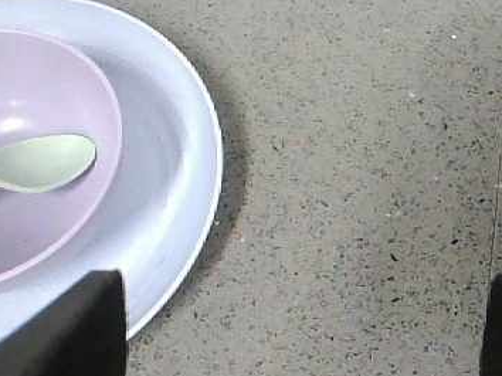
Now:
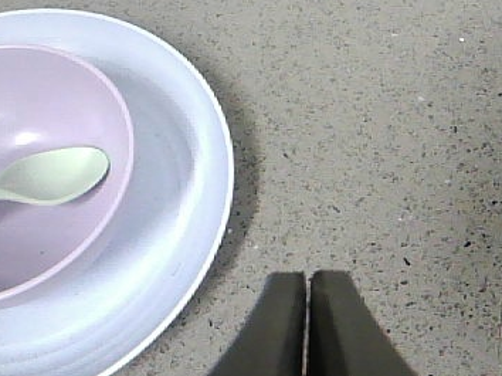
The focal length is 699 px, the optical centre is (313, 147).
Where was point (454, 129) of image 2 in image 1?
[444, 126]
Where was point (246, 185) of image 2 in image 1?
[234, 177]
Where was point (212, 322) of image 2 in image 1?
[196, 315]
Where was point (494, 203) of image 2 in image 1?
[481, 201]
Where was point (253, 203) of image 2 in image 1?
[241, 195]
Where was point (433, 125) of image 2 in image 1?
[423, 122]
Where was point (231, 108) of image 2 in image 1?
[221, 100]
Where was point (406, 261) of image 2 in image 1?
[393, 257]
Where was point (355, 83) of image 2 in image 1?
[346, 77]
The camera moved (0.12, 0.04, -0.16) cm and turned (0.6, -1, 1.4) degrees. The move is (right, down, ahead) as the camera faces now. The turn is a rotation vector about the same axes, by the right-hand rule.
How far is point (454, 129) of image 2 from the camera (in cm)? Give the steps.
In image 1: (444, 126)
Lens distortion: small
With the camera's turn undone = (444, 126) rotated by (-0.6, 1, -1.4) degrees = (456, 130)
Shift in x = 456 - 454 = 2 px, too small to triangulate
Estimated depth ≈ 38.6 cm
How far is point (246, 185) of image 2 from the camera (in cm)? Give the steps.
In image 1: (234, 177)
Lens distortion: small
With the camera's turn undone = (234, 177) rotated by (-0.6, 1, -1.4) degrees = (247, 186)
Shift in x = 247 - 246 = 1 px, too small to triangulate
Estimated depth ≈ 36.8 cm
